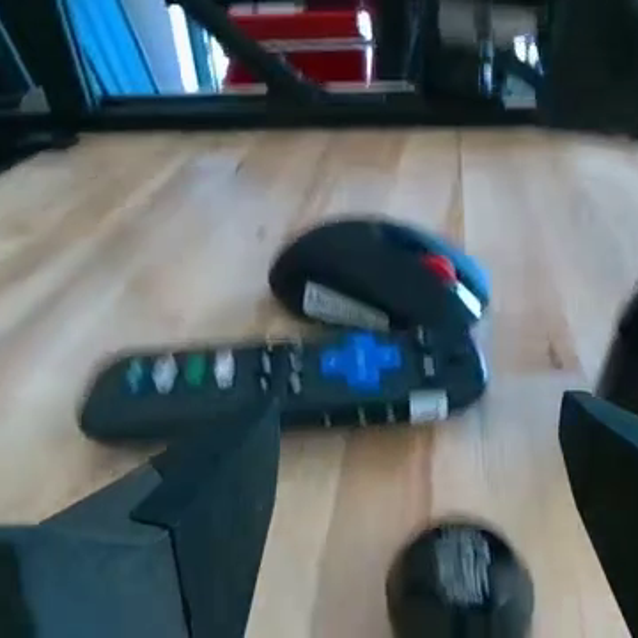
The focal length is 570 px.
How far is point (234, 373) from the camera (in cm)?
19.1
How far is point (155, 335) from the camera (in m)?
0.25
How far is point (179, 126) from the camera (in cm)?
53.0
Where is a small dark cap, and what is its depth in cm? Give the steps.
Location: (461, 571)
Edges: (389, 578), (530, 578)
Size in pixels = 530 - 389 = 141 px
Real size ≈ 3.4 cm
Depth = focal length · real size / size in pixels = 570 · 3.4 / 141 = 13.7 cm
